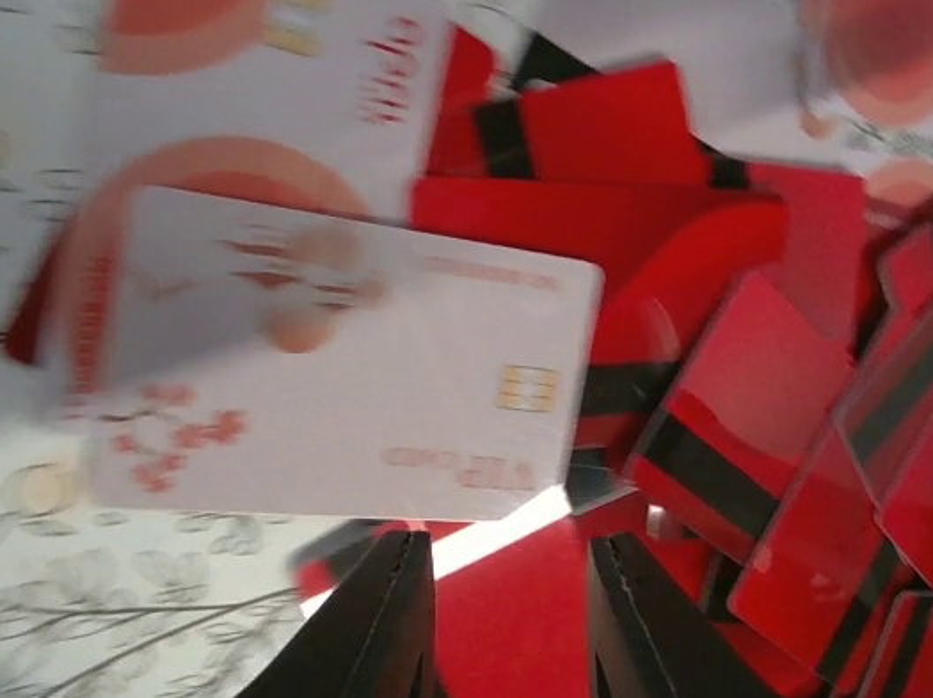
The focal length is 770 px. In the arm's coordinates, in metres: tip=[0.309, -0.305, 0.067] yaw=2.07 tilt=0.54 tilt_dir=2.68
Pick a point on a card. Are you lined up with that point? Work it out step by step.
Card: pixel (342, 357)
Where the gripper would land: (388, 446)
Gap right in the image ≈ -0.007 m
Gap up in the image ≈ 0.018 m
Image right, in the arm's axes = (cos(yaw), sin(yaw)) = (cos(2.07), sin(2.07)) = (-0.479, 0.878)
Image up, in the arm's axes = (-sin(yaw), cos(yaw)) = (-0.878, -0.479)
Move = gap right × image right + gap up × image up = -0.007 × (-0.479, 0.878) + 0.018 × (-0.878, -0.479) = (-0.012, -0.015) m
Goal = tip + move = (0.309, -0.305) + (-0.012, -0.015) = (0.297, -0.320) m
Length of the move = √((-0.012)² + (-0.015)²) = 0.019 m
Lined up (within 0.02 m)? 0.019 < 0.02, so yes
